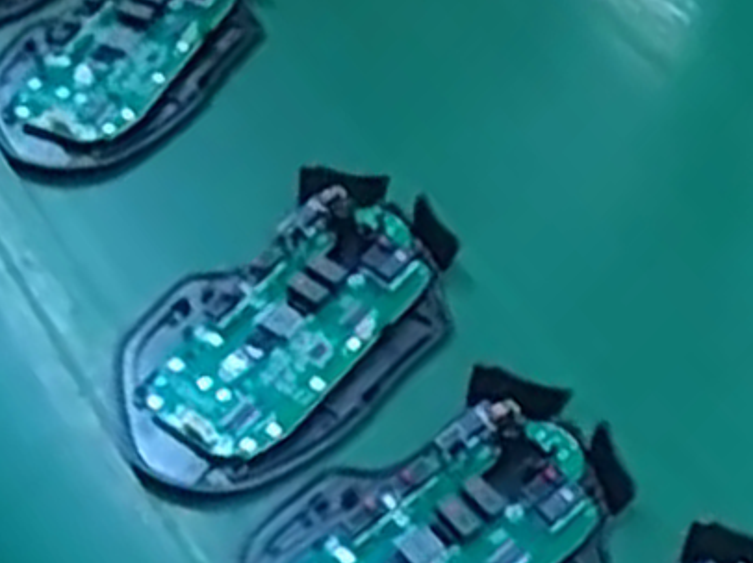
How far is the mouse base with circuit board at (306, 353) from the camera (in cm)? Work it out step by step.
Edge pixels: (135, 471), (429, 204)
Real size: about 11.8 cm
Size in pixels = sqrt((429 - 135)^2 + (471 - 204)^2) = 397 px
Focal length: about 1460 px
Distance from the camera = focal length * real size / size in pixels = 1460 * 11.8 / 397 = 43.4 cm
